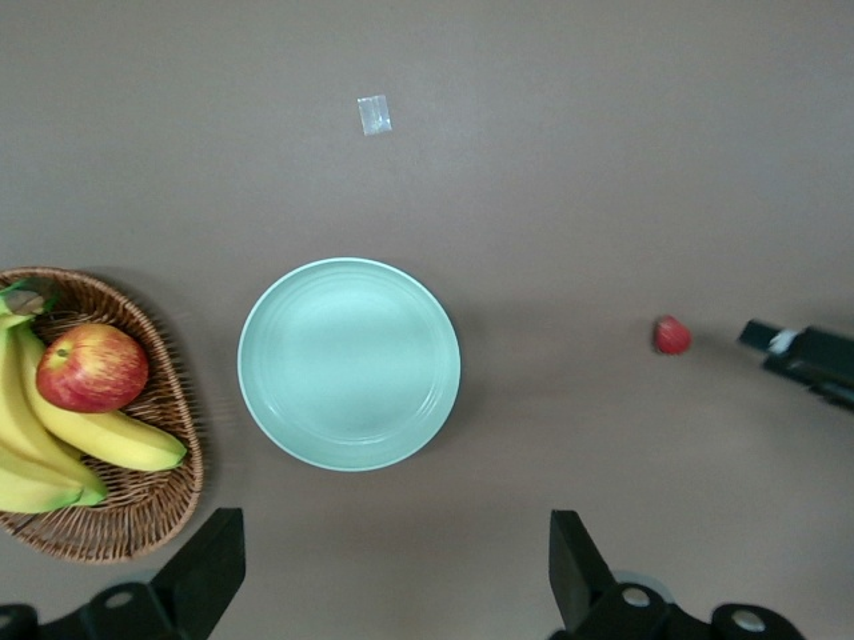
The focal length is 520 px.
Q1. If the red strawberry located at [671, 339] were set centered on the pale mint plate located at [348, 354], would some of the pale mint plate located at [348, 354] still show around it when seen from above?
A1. Yes.

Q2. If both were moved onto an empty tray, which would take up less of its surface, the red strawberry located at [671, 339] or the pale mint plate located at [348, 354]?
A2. The red strawberry.

